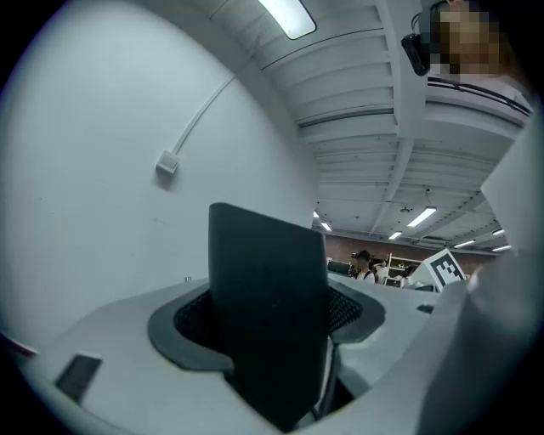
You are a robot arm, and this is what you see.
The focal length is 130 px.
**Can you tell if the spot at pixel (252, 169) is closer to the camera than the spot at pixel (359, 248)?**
Yes

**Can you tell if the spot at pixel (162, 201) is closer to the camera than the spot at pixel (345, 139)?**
Yes

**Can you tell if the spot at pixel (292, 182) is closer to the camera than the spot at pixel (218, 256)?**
No

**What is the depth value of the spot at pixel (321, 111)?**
1.22 m

